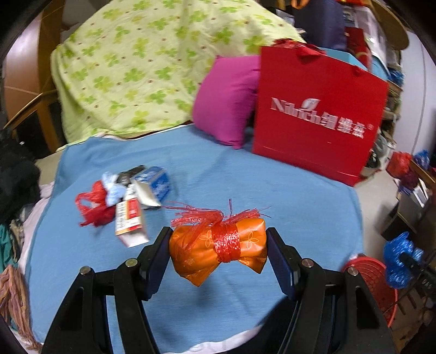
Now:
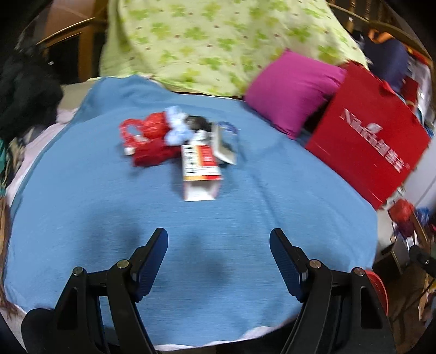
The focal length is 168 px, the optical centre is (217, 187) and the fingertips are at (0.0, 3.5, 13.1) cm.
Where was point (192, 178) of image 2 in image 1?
[121, 232]
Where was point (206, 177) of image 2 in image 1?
[129, 229]
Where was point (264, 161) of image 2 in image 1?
[200, 187]
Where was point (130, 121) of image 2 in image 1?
[80, 195]
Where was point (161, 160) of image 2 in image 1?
[111, 218]
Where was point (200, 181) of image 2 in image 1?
[128, 232]
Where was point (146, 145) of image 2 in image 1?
[95, 210]
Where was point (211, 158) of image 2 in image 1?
[135, 210]
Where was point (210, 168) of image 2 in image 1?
[133, 219]
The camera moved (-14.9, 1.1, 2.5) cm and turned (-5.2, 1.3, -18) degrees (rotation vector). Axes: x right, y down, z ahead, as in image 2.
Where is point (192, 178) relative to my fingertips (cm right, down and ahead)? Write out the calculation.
Same point in image 1: (121, 232)
Lens distortion: too large to triangulate
Estimated depth ≈ 21.8 cm
Right of the camera = (x - centre x) × depth / focal length = (192 - 217) × 21.8 / 168 = -3.2 cm
Down from the camera = (y - centre y) × depth / focal length = (178 - 187) × 21.8 / 168 = -1.2 cm
Offset = (right, down, depth) - fingertips = (-3.2, -1.2, 21.8) - (0.0, 3.5, 13.1) = (-3.2, -4.7, 8.7) cm
Is that point where the fingertips would close? no
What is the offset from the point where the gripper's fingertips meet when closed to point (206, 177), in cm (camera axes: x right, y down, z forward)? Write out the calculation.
Same point in image 1: (129, 229)
Lens distortion: too large to triangulate
Estimated depth ≈ 22.5 cm
Right of the camera = (x - centre x) × depth / focal length = (206 - 217) × 22.5 / 168 = -1.5 cm
Down from the camera = (y - centre y) × depth / focal length = (177 - 187) × 22.5 / 168 = -1.3 cm
Offset = (right, down, depth) - fingertips = (-1.5, -1.3, 22.5) - (0.0, 3.5, 13.1) = (-1.5, -4.8, 9.4) cm
Is that point where the fingertips would close? no
